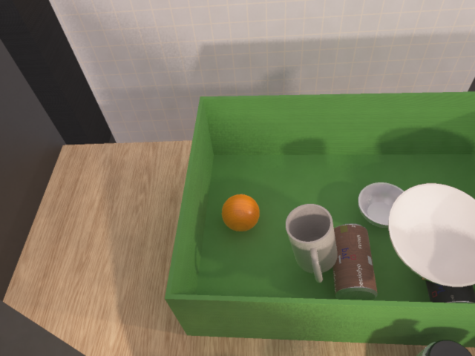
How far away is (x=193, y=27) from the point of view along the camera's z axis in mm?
998

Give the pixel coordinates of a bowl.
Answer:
(378, 202)

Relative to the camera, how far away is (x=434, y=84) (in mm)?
1126

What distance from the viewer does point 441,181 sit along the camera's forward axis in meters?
0.80

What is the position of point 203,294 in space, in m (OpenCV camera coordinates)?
(-0.060, 0.205, 0.697)

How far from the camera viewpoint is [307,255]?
0.61 m

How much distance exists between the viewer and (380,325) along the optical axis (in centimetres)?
55.7

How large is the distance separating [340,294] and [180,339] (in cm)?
27.3

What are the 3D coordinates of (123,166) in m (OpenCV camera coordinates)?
(-0.259, -0.026, 0.897)

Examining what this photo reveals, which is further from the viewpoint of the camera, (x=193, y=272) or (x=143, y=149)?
(x=143, y=149)

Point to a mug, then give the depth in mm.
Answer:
(310, 229), 677 mm

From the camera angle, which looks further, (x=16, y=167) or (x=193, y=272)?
(x=16, y=167)

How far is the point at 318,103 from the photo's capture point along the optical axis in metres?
0.75

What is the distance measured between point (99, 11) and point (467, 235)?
0.93 meters

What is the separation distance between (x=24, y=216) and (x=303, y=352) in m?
0.59

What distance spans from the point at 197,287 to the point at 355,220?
12.87 inches

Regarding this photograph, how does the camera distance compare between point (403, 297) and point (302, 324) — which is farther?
point (403, 297)

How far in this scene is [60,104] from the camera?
1443 mm

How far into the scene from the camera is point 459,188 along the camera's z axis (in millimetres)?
790
